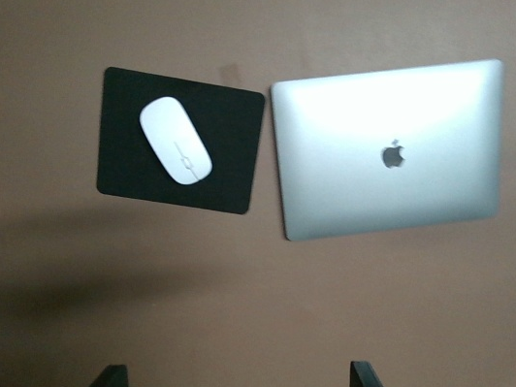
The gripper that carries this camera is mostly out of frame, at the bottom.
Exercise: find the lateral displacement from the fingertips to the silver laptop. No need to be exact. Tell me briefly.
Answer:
Maybe 17 cm to the right.
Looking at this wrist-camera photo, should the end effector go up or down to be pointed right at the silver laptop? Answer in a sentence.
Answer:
That's a move up.
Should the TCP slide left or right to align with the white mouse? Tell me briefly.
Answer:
Left, that's it.
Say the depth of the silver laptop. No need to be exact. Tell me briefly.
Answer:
Close to 50 cm.
